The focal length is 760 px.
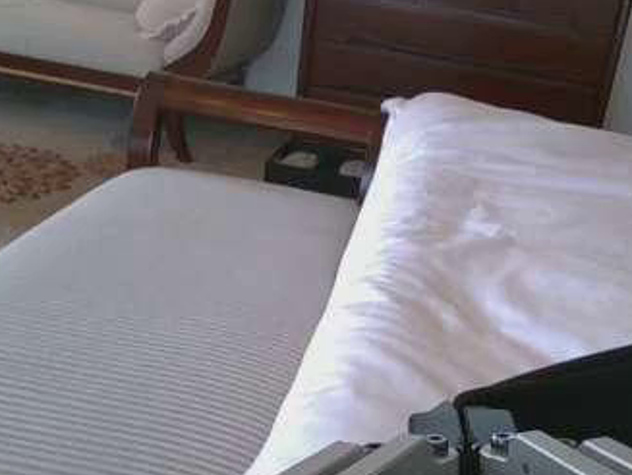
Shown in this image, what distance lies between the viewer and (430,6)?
274.0 cm

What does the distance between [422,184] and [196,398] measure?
38.9 centimetres

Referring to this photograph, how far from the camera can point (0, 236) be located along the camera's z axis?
2.15 meters

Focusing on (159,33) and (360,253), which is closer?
(360,253)

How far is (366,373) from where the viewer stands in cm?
55.8

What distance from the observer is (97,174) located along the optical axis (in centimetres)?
263.9

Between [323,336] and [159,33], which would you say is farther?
[159,33]

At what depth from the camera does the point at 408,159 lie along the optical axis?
111.7cm

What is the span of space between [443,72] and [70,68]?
1335 millimetres

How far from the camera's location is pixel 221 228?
1.21m

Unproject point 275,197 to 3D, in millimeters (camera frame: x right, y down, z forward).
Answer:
(-68, -69, 1363)

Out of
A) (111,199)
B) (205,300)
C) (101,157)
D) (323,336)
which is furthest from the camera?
(101,157)

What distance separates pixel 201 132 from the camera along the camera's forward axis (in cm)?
326.7

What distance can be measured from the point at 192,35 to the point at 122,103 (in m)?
0.88

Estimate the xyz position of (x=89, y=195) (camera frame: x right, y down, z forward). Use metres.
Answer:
(-0.365, -0.067, 1.302)

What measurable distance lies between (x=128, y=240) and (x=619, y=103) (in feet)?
8.62

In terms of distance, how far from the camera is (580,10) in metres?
2.63
